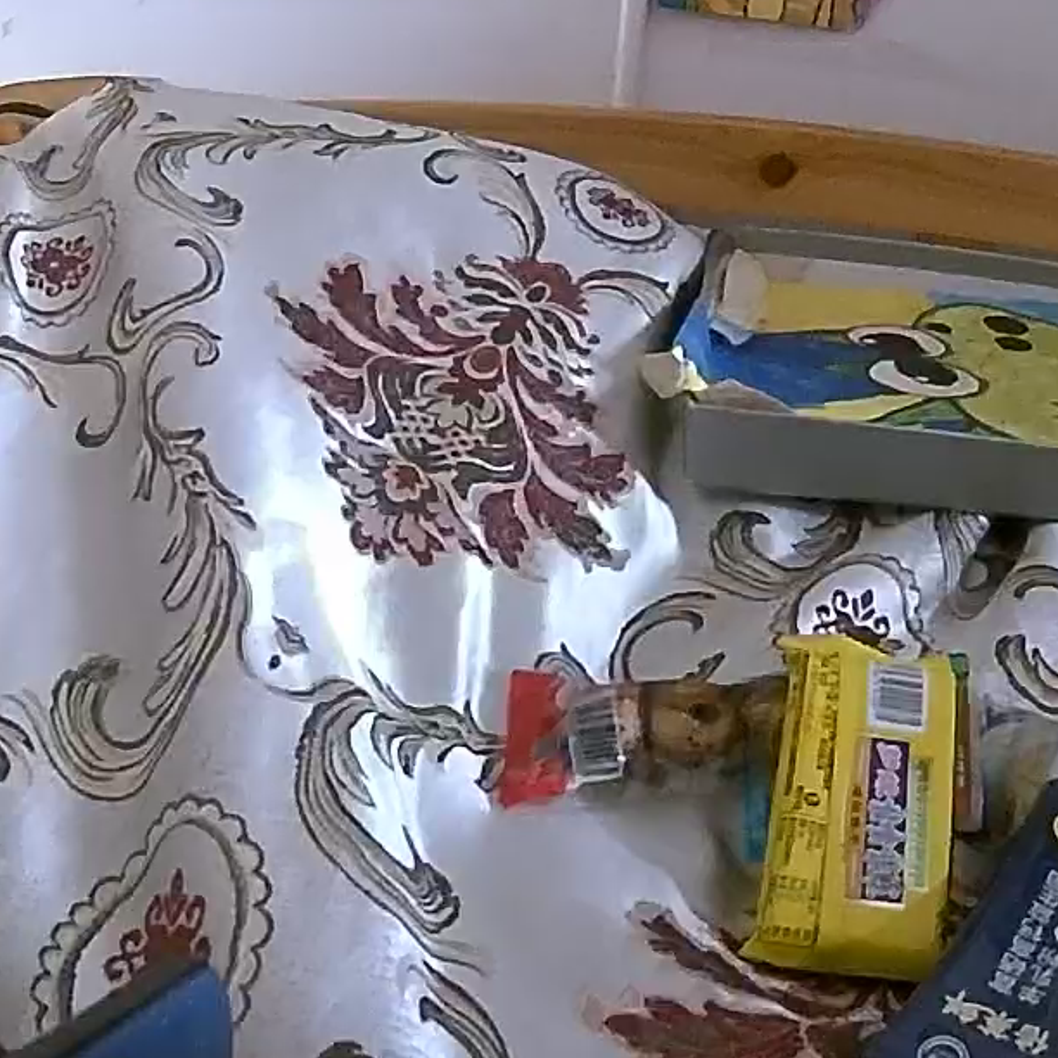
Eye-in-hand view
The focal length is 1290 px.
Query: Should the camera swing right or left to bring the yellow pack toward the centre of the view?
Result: right
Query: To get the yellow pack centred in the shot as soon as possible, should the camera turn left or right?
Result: right
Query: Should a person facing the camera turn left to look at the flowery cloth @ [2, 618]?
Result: no
